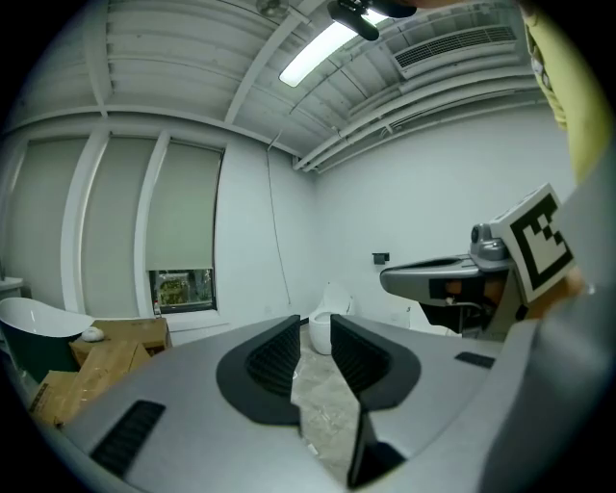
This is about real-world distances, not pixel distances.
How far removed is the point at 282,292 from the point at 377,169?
6.853ft

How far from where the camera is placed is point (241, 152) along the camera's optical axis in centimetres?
165.4

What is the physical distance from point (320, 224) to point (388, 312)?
5.372ft

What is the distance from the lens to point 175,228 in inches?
48.75

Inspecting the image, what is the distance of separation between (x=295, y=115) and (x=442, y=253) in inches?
93.06

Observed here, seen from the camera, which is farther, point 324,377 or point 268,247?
point 268,247

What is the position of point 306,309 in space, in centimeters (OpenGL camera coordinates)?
(-5.4, -100.5, -219.3)

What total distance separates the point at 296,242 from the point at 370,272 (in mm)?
1120

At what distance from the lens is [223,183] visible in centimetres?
151.1

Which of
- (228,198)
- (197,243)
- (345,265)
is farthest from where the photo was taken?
(345,265)

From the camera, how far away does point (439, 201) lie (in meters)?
1.171

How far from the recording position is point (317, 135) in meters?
1.890

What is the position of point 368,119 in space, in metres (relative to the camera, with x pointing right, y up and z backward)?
(0.633, 1.381, -1.221)

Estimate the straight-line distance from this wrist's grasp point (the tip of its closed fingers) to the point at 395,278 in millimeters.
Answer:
93

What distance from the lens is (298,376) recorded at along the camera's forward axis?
1.045 metres

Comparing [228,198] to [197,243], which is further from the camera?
[228,198]

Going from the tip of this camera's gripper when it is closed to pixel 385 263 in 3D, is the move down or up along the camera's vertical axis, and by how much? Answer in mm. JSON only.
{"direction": "down", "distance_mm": 149}

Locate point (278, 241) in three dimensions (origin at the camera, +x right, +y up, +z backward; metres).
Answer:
(-0.431, 0.071, -1.969)

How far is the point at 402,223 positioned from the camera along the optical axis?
1.466 m

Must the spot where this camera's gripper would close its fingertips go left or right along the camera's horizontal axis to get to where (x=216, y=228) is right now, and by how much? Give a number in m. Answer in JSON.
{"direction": "left", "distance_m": 1.053}

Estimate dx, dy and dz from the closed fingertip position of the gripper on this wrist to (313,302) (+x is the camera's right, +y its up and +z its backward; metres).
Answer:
(0.047, -0.876, -2.181)

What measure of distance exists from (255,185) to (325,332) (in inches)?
77.27

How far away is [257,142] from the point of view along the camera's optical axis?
1.813 m

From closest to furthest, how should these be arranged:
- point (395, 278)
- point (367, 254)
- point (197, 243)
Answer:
point (395, 278)
point (197, 243)
point (367, 254)

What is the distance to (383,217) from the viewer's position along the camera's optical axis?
5.356 ft

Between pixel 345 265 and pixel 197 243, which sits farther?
pixel 345 265

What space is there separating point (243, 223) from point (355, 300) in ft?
5.777
